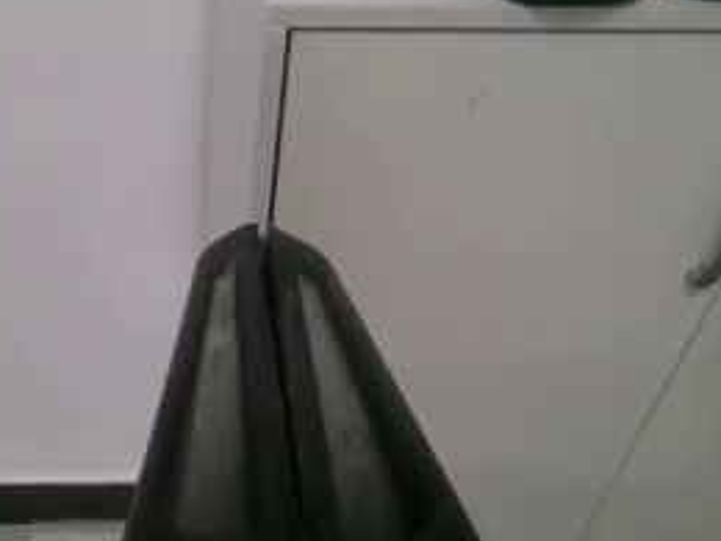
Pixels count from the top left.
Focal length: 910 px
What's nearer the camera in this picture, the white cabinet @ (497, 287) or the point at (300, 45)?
point at (300, 45)
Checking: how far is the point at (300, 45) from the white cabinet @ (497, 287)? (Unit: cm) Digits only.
16.1
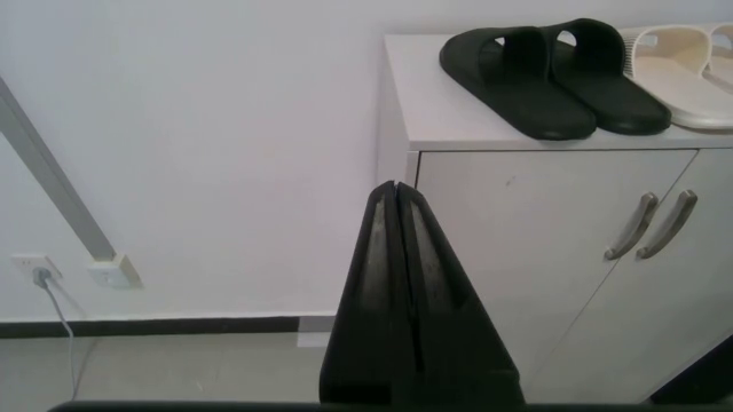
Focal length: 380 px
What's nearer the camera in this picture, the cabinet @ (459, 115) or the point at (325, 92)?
cabinet @ (459, 115)
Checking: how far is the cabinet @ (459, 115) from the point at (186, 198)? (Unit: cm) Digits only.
47.4
